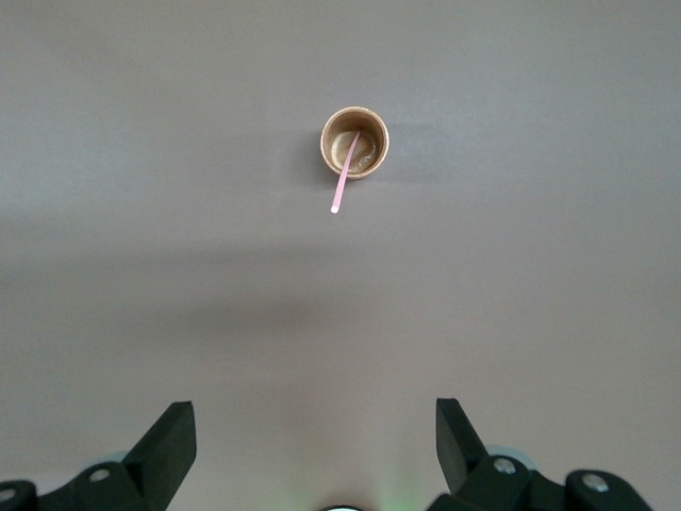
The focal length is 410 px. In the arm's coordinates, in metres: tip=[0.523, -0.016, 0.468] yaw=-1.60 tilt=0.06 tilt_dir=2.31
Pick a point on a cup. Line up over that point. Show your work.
Cup: at (353, 119)
Where the gripper would land: (346, 247)
Error right in the picture ≈ 0.014 m
Error up in the picture ≈ 0.172 m
Picture right, in the arm's axes = (cos(yaw), sin(yaw)) = (cos(-1.60), sin(-1.60)) = (-0.029, -1.000)
Picture up, in the arm's axes = (-sin(yaw), cos(yaw)) = (1.000, -0.029)
Move = error right * picture right + error up * picture up = 0.014 * (-0.029, -1.000) + 0.172 * (1.000, -0.029) = (0.172, -0.019) m
New position = tip + move = (0.523, -0.016) + (0.172, -0.019) = (0.695, -0.035) m
Distance to move = sqrt(0.172^2 + (-0.019)^2) = 0.173 m
Lined up before the move (within 0.02 m)? 0.173 >= 0.02, so no
